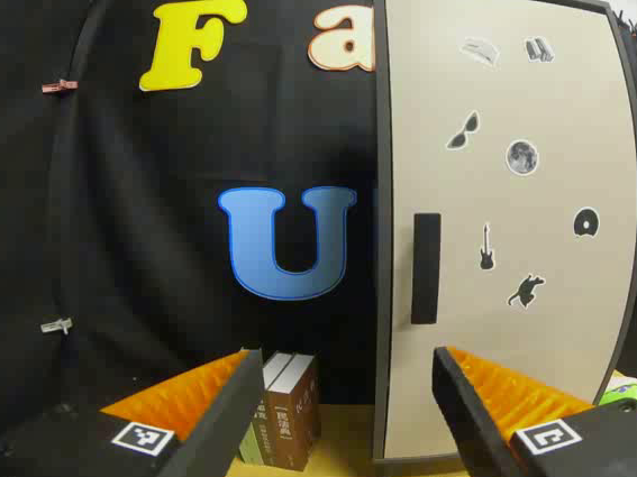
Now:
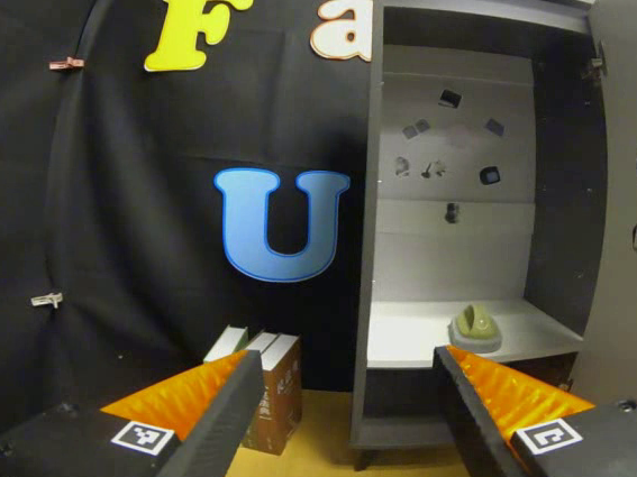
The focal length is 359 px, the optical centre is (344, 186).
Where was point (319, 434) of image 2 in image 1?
[340, 450]
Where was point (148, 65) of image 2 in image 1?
[143, 85]
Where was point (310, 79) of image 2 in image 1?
[310, 92]
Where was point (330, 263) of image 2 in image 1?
[341, 279]
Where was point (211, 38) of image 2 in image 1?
[206, 54]
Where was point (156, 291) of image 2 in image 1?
[167, 314]
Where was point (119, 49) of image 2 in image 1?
[113, 69]
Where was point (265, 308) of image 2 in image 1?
[277, 327]
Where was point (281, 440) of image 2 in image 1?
[302, 457]
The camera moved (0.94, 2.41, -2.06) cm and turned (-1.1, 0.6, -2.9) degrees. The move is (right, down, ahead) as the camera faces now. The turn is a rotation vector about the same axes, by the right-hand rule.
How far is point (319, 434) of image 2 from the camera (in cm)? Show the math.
Match in image 1: (340, 450)
Lens distortion: too large to triangulate
Depth by eye ≈ 58.3 cm
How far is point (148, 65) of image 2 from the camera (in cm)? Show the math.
Match in image 1: (143, 85)
Lens distortion: too large to triangulate
Depth by eye ≈ 83.3 cm
